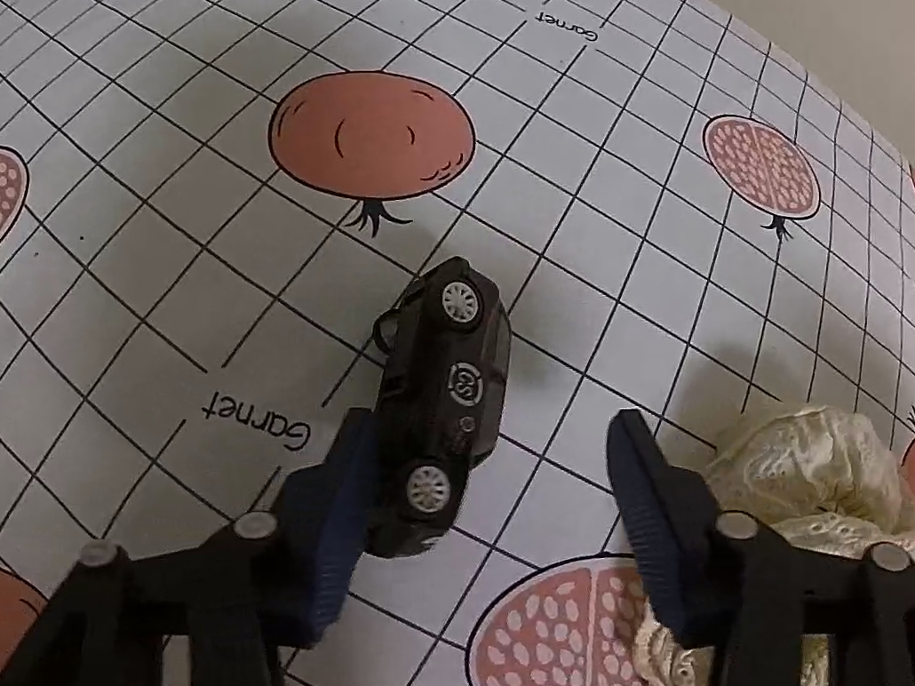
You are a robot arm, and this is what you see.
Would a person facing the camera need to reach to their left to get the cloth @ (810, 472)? Yes.
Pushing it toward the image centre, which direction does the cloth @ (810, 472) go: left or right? Left.
